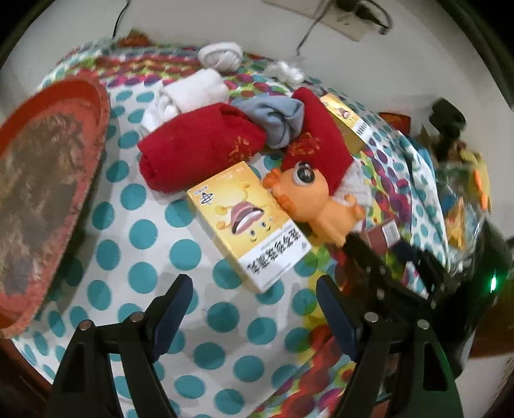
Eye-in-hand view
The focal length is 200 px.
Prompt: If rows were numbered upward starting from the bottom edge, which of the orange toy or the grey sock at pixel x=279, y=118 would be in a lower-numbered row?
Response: the orange toy

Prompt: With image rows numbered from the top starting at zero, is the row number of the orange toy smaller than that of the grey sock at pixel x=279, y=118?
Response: no

